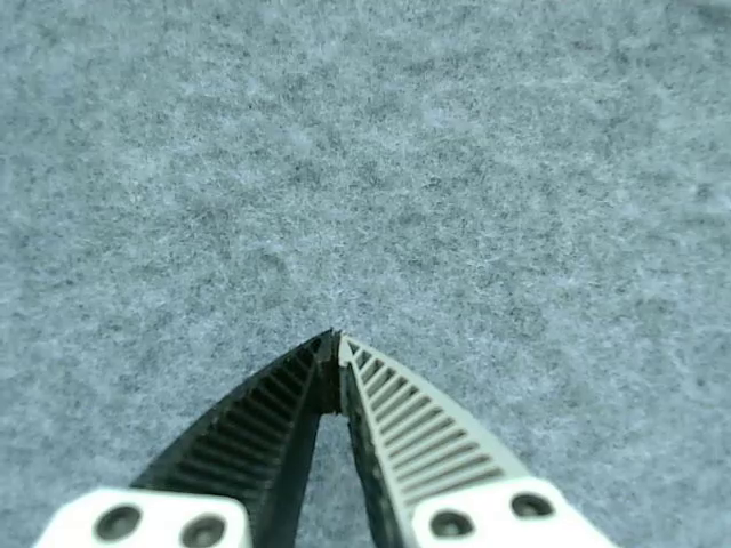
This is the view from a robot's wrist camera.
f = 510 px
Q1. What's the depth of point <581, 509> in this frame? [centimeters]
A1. 13.0 cm

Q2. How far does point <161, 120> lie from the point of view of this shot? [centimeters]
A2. 14.0 cm

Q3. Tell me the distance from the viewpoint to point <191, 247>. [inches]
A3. 5.4 in

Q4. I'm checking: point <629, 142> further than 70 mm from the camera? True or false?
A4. True

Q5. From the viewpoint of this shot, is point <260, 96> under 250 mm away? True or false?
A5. True

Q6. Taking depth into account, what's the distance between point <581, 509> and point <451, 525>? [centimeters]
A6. 7.7 cm

